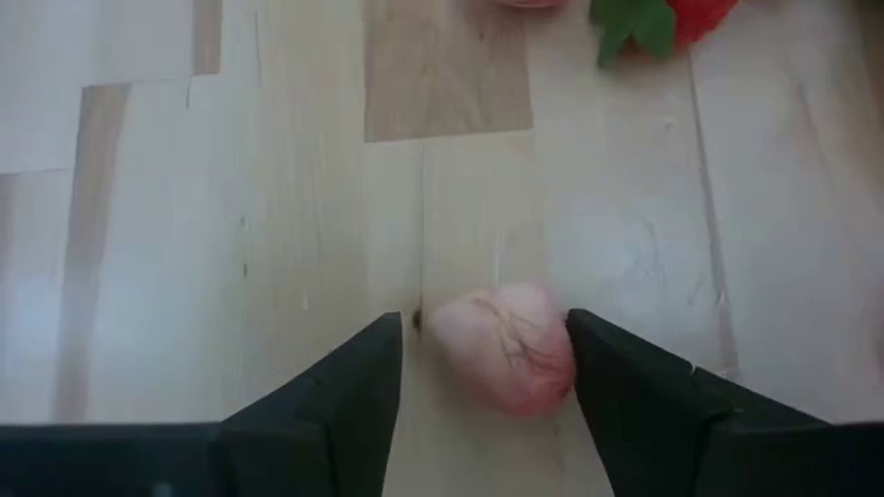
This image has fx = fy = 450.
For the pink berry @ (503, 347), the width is 1.0 in.
